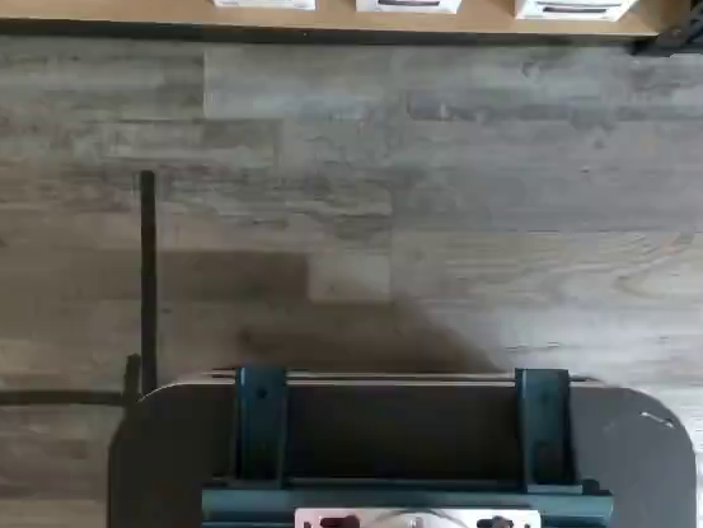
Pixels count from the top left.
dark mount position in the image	(x=399, y=458)
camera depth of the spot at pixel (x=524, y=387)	60.2 centimeters
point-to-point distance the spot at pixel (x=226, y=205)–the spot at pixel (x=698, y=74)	62.6 centimeters
